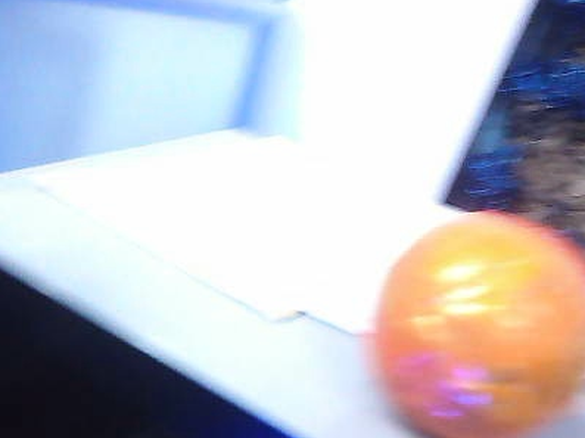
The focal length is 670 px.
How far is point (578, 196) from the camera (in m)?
0.59
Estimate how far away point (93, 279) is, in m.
0.26
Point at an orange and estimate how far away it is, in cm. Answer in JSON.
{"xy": [487, 325], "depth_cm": 19.4}
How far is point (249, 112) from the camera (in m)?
0.83
